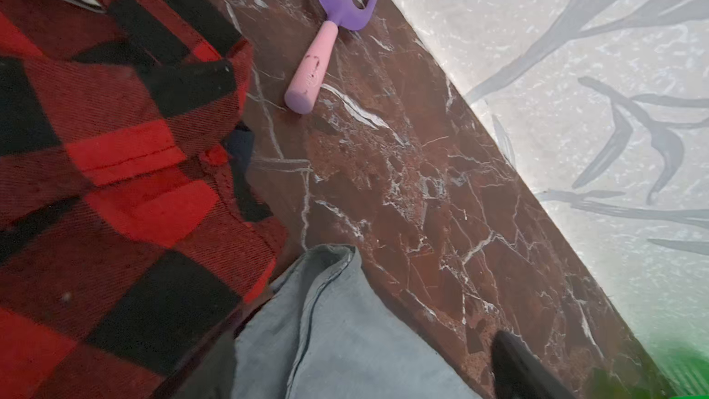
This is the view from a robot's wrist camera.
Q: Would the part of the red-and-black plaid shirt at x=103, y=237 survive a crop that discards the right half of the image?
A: Yes.
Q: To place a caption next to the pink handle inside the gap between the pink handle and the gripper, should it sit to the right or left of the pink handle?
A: Right.
